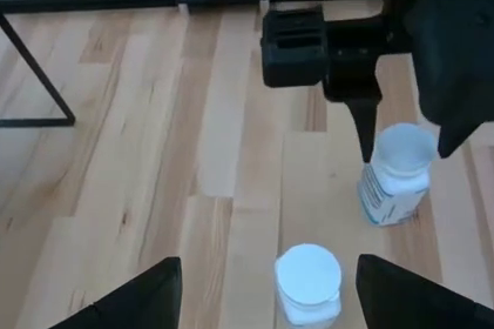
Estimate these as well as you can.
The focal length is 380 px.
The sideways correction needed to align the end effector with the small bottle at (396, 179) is 10.9 centimetres to the right.
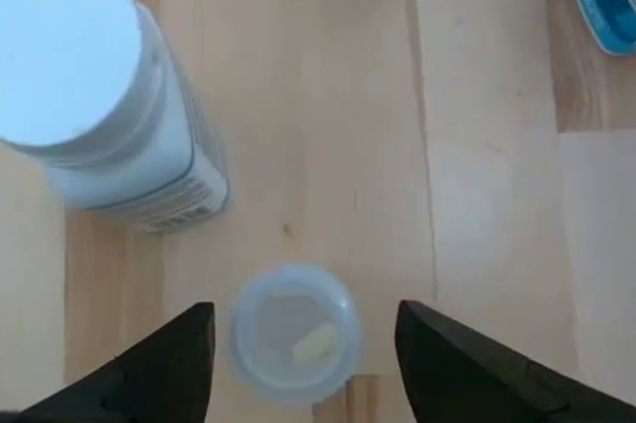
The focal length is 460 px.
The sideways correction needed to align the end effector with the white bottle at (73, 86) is 4.8 centimetres to the left.
